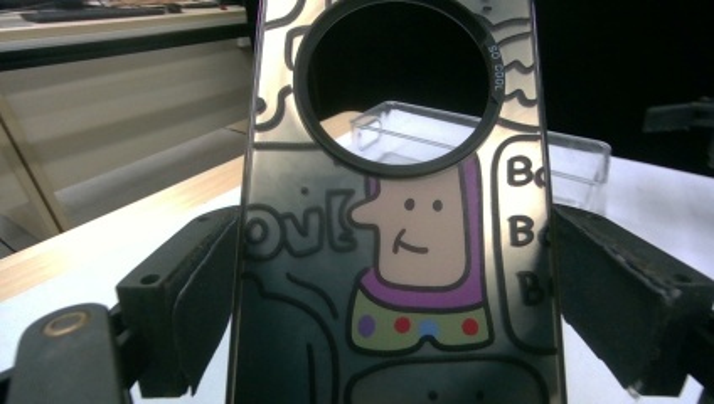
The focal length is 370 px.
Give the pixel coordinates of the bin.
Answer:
(418,133)

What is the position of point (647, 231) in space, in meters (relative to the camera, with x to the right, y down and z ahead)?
(0.300, 0.030, 0.374)

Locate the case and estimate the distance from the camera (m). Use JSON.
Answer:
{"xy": [396, 219], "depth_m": 0.081}

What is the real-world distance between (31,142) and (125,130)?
0.934ft

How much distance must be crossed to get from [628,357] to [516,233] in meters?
0.030

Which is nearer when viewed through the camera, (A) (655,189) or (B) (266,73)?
(B) (266,73)

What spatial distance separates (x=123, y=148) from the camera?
1.388m

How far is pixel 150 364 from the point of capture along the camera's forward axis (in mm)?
61

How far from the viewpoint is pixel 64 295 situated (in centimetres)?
28.4

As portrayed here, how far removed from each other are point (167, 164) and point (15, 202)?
2.694ft

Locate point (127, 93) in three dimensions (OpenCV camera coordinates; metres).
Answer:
(-0.844, -0.399, 1.329)

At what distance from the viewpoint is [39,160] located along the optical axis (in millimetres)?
1176

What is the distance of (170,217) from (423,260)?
39.9 cm

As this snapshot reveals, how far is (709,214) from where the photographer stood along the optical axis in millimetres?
401

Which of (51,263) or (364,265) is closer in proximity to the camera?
(364,265)

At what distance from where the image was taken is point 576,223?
0.076 m

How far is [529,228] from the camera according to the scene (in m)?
0.081

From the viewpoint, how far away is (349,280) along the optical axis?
0.079 metres

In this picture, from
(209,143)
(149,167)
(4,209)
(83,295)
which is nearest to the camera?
(83,295)
